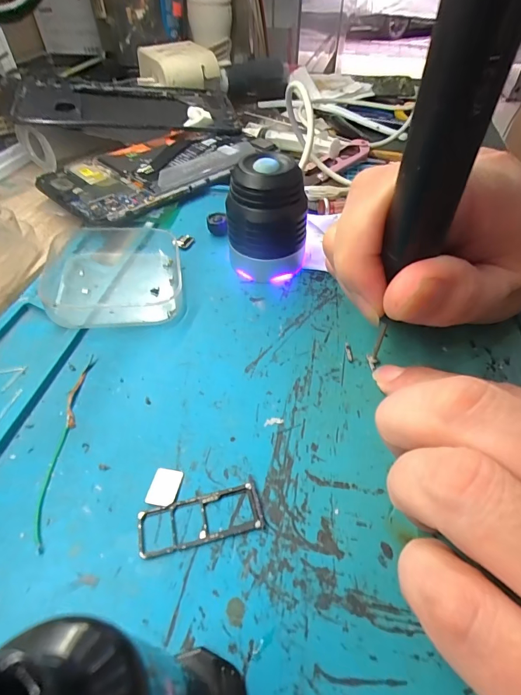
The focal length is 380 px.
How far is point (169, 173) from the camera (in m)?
0.273
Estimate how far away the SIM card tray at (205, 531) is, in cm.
12.0
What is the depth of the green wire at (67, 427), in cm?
13.9
